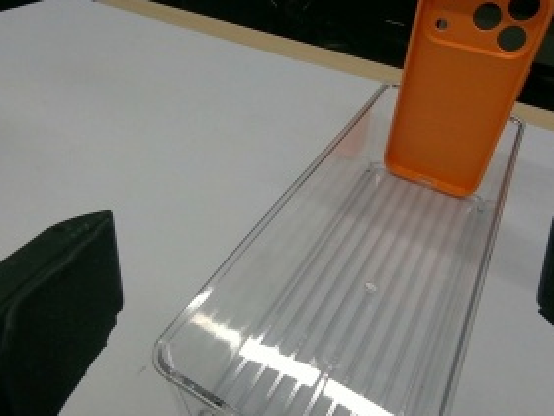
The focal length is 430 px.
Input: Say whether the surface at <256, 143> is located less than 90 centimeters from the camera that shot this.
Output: yep
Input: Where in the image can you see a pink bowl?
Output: not found
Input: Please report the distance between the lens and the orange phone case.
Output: approx. 27.8 centimeters
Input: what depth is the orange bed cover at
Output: no orange bed cover in this image
